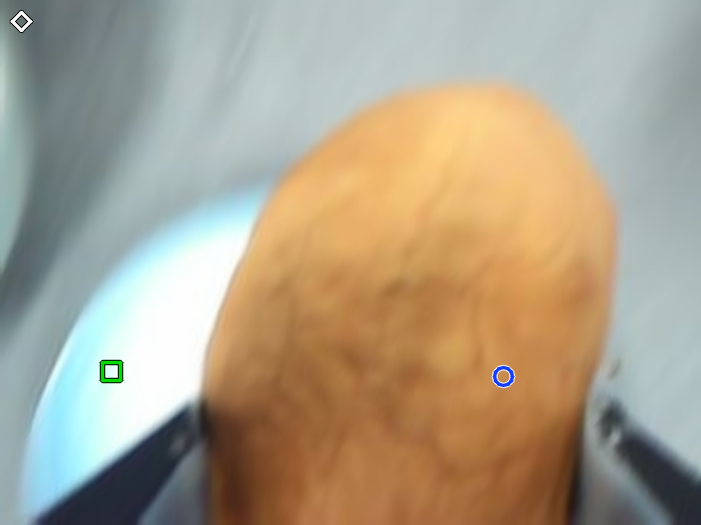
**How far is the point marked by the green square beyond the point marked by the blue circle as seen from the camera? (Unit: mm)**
273

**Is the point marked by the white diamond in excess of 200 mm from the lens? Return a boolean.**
true

